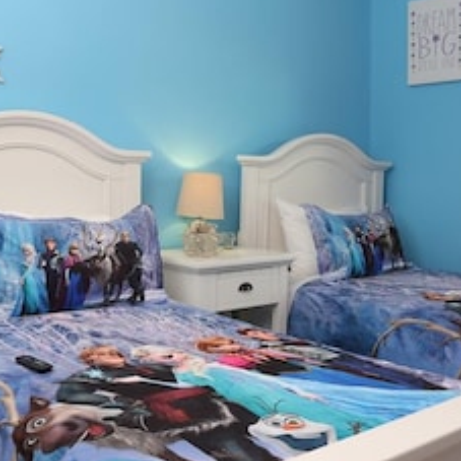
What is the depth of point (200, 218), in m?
3.133
